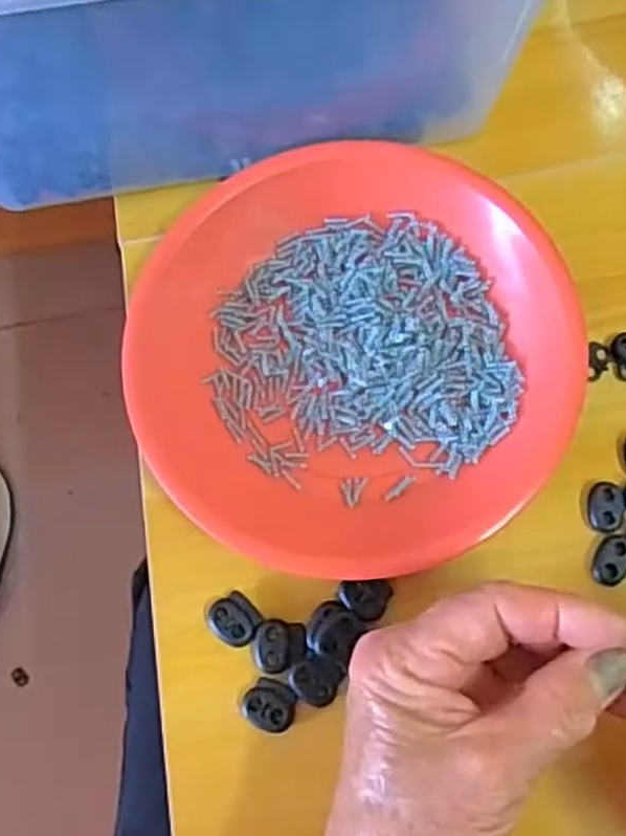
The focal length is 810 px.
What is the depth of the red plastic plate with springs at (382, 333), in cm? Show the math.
Endpoints: (122, 360), (586, 360)
Physical span ≈ 20.8 cm
Span in pixels = 586 − 122 = 464 px
Depth = focal length × physical span / span in pixels = 810 × 20.8 / 464 = 36.3 cm
